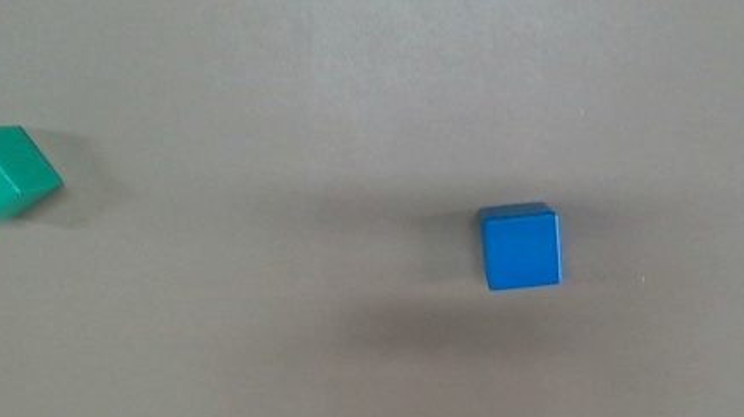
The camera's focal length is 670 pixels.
Set the gripper width for the blue cube at [523, 253]: how wide is it?
A: 5.1 centimetres
B: 2.8 centimetres
C: 1.6 centimetres
A
Give me the depth of the blue cube at [523, 253].
A: 44.4 centimetres
B: 21.1 centimetres
A
